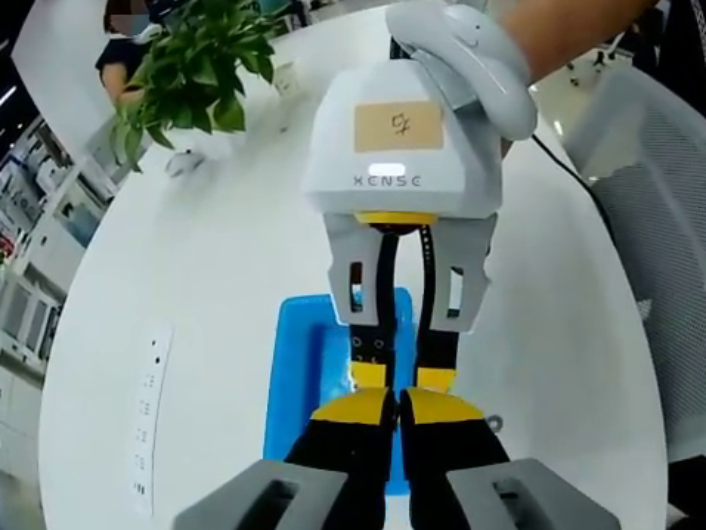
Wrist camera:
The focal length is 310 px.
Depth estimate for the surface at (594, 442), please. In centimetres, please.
17.2cm
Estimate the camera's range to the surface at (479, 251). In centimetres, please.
14.2cm
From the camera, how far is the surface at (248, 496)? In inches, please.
1.9in
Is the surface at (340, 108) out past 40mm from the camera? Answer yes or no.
yes
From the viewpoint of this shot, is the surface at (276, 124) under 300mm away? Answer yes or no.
no
